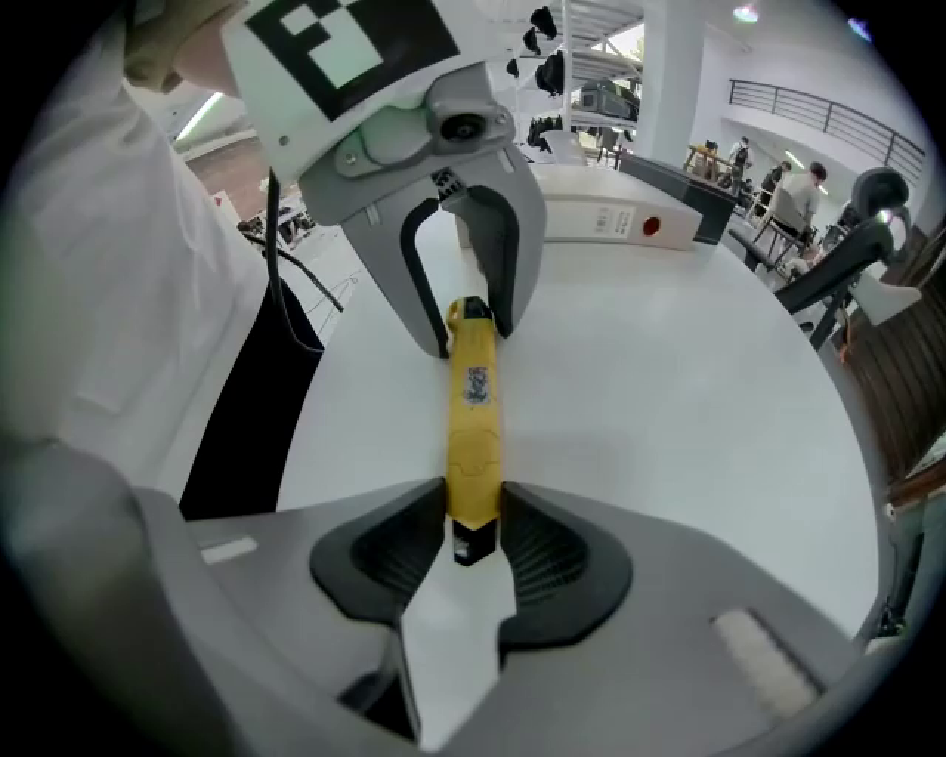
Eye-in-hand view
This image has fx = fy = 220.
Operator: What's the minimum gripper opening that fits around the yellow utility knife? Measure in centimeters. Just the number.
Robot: 2.2
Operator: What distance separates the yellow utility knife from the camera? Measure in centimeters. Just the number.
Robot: 9.5
